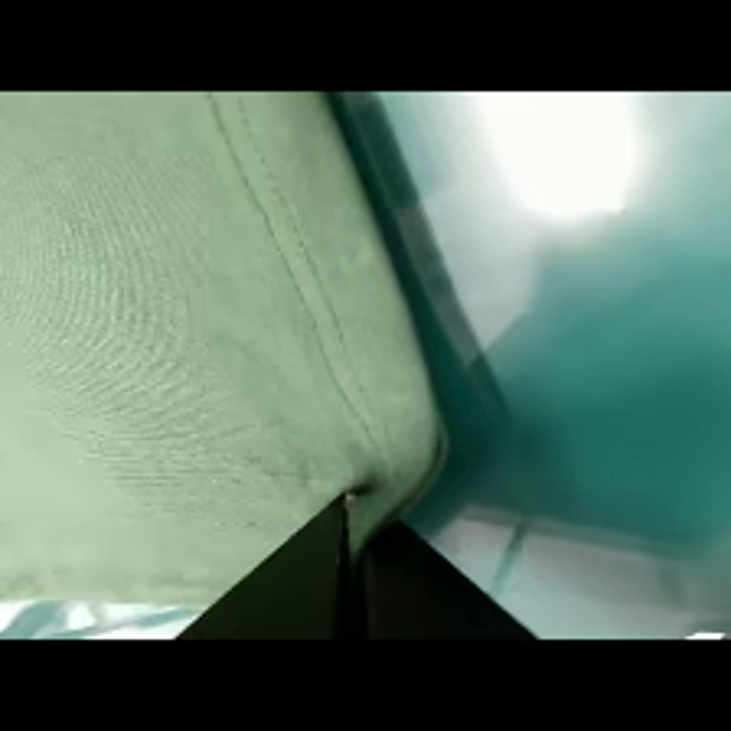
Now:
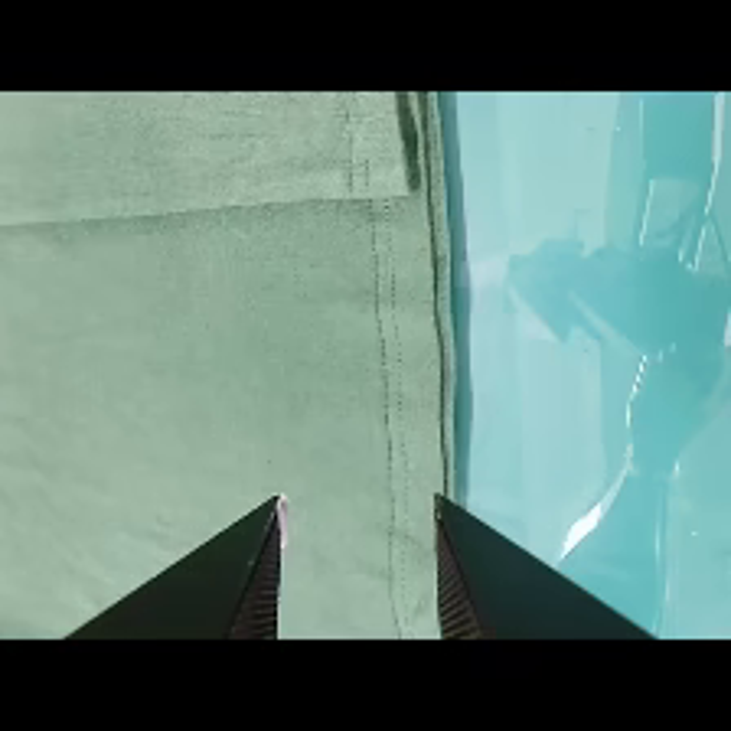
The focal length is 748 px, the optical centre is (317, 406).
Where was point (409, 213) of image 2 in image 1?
out of view
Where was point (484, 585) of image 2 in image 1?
on the gripper
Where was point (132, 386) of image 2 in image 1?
out of view
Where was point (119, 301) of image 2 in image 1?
out of view
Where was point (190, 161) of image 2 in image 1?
out of view
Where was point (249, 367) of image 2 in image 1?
out of view
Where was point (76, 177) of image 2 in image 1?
out of view
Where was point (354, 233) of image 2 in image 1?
out of view
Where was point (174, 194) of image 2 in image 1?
out of view
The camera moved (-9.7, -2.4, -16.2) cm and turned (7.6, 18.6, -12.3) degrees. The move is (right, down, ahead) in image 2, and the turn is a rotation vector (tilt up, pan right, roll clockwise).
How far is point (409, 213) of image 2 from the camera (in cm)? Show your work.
Match in image 1: out of view, so can't triangulate
Depth by eye ≈ 27.2 cm
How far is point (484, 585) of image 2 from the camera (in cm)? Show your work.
Match in image 1: it moves with the camera, so can't triangulate
Depth by eye ≈ 13.1 cm
